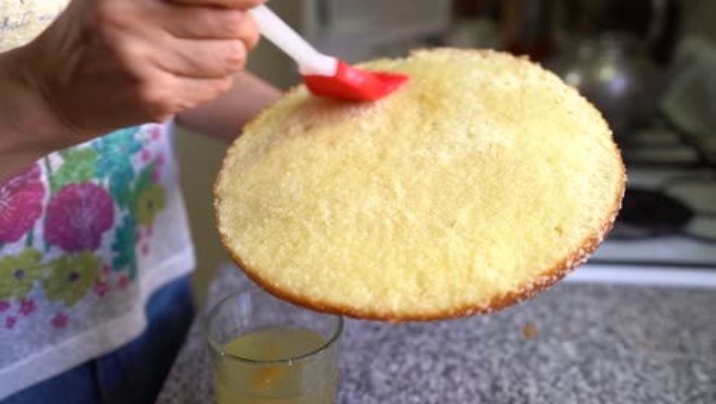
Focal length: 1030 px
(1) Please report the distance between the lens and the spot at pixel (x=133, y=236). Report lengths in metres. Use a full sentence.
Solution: The spot at pixel (x=133, y=236) lies at roughly 0.707 meters from the camera.
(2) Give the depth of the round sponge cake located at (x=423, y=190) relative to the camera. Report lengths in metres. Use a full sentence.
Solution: The distance between the camera and the round sponge cake located at (x=423, y=190) comes out to 0.526 meters.
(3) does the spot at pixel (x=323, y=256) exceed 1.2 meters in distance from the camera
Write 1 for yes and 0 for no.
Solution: 0
